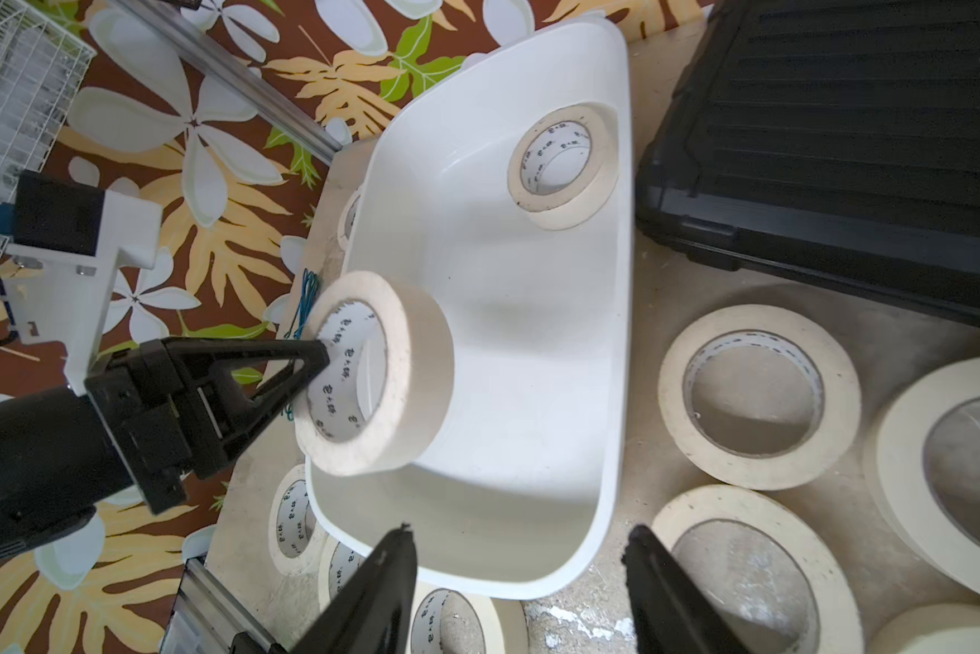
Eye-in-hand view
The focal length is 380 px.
Someone facing the camera is told to glance toward the black case at 846,161. With 12 o'clock straight ahead, should they glance nearer 9 o'clock or 3 o'clock?
=> 9 o'clock
After exchanging the two side halves of this picture, would the left half contain the part of the black case at 846,161?
=> yes
